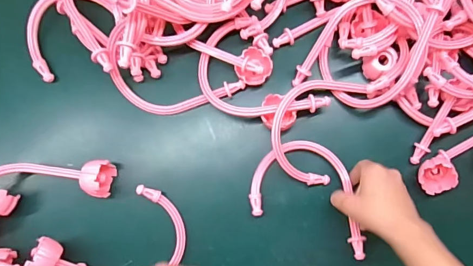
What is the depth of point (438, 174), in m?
0.53
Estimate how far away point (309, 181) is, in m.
0.51
